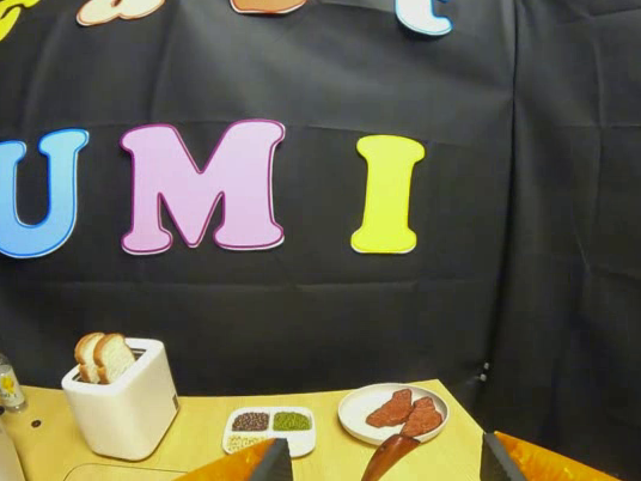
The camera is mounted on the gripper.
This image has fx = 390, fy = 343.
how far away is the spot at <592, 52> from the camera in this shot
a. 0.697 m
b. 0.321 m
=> a
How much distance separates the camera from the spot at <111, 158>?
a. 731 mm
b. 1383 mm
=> a
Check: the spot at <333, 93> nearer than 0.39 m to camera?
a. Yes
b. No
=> b
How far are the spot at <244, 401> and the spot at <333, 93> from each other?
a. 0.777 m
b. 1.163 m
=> a
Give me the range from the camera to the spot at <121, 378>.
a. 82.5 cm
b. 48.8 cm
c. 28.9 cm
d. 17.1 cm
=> b
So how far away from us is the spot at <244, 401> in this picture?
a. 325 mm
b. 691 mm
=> b
